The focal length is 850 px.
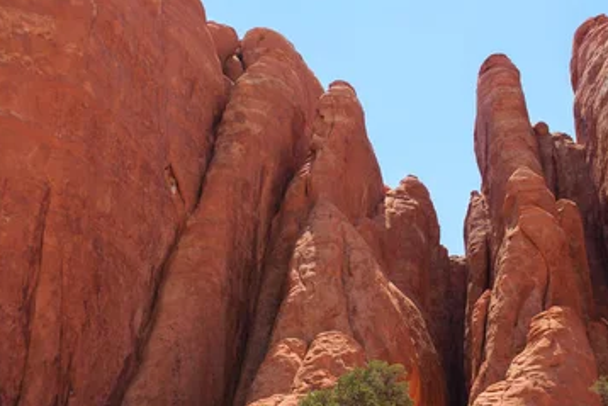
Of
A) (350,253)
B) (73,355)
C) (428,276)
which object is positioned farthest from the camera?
(428,276)

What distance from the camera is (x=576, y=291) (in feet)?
93.2

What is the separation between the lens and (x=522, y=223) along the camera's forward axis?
2926 centimetres

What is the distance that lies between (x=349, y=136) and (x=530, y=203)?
7.70 m

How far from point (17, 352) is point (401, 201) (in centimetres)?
2120

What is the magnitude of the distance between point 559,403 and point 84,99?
15.9m

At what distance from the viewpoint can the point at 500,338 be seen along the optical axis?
2701cm

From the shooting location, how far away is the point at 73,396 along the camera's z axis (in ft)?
75.5

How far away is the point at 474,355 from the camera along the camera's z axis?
93.5 feet

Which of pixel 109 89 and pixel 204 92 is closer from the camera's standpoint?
pixel 109 89

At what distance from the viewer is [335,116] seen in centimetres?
3479

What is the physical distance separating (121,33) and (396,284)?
47.6 ft

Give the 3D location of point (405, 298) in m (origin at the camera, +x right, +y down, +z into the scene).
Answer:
(3.45, 3.25, 29.99)

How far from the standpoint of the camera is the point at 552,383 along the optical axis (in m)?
24.0

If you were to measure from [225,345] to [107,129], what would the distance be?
7703 mm

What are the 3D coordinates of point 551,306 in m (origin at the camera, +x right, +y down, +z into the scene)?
(7.62, 3.18, 27.36)

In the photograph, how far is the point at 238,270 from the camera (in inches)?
1139

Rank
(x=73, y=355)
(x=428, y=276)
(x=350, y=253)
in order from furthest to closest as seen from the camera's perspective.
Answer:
1. (x=428, y=276)
2. (x=350, y=253)
3. (x=73, y=355)

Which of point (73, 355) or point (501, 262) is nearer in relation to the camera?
point (73, 355)

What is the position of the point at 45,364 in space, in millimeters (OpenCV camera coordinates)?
(-6830, 4256, 22358)

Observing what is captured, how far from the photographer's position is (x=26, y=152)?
2325 centimetres

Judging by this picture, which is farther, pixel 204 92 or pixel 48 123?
pixel 204 92

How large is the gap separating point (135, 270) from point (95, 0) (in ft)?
28.8
